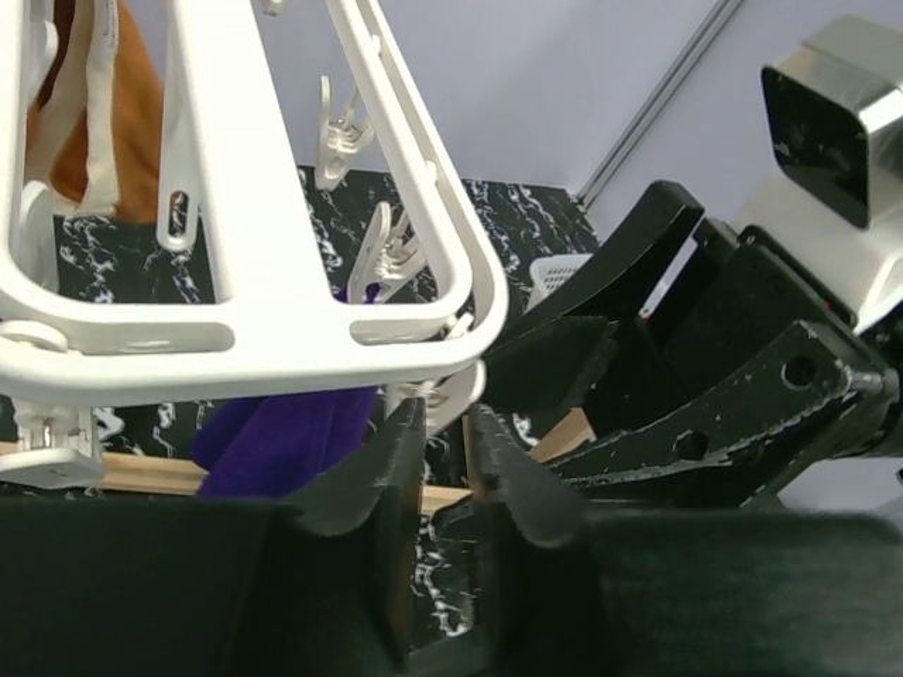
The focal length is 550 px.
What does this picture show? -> A close-up view past dark gripper fingers shows a white plastic frame with clips, with purple and orange-brown cloth, a black marbled surface and another robot arm with a black gripper nearby.
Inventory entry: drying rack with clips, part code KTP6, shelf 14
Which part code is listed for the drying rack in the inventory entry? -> The part code listed is KTP6.
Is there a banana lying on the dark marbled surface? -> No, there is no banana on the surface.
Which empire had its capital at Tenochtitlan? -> The Aztec Empire had its capital at Tenochtitlan.
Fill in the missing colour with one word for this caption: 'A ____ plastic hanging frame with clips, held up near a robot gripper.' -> White
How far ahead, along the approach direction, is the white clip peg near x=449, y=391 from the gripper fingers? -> roughly 30 millimeters
